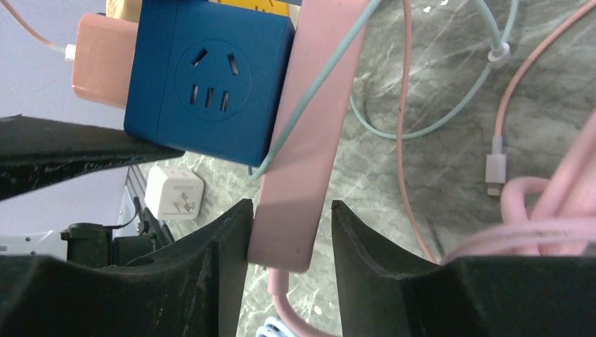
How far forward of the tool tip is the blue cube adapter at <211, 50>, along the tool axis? 1.0 in.
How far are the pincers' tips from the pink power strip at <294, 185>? 1.0 in.
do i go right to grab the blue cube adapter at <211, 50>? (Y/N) N.
